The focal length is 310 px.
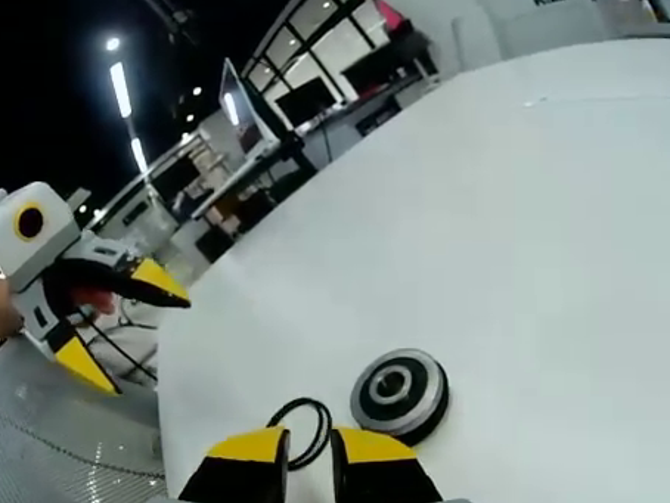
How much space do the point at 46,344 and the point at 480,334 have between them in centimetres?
25.6

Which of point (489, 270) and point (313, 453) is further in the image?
point (489, 270)

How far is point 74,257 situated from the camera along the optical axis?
0.181 m

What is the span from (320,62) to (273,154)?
11.453ft

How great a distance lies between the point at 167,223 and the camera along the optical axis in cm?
382.5

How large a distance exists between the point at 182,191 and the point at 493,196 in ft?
11.703

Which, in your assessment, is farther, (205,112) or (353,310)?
(205,112)

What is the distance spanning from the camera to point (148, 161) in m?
4.014

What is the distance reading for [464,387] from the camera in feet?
0.404

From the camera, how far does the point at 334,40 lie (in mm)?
3060

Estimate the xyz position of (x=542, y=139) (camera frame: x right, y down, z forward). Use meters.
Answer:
(0.216, -0.119, 0.257)

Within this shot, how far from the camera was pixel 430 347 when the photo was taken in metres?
0.154

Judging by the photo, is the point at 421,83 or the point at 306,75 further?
the point at 306,75

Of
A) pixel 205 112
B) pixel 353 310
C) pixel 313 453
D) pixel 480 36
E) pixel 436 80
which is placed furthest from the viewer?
pixel 205 112

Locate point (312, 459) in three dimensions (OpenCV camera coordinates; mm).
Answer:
(-10, 104, 131)

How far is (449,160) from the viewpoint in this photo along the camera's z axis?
0.342m

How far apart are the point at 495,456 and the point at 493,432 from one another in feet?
0.035

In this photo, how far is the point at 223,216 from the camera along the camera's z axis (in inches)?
141.59

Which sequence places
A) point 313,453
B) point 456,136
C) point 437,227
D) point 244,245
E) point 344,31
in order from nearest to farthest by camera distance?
1. point 313,453
2. point 437,227
3. point 456,136
4. point 244,245
5. point 344,31

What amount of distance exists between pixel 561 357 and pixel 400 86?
222.1cm

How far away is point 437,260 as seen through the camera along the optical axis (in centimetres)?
21.0

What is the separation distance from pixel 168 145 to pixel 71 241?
4844 mm

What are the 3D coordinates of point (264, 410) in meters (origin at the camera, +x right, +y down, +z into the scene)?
(-0.044, 0.102, 0.178)
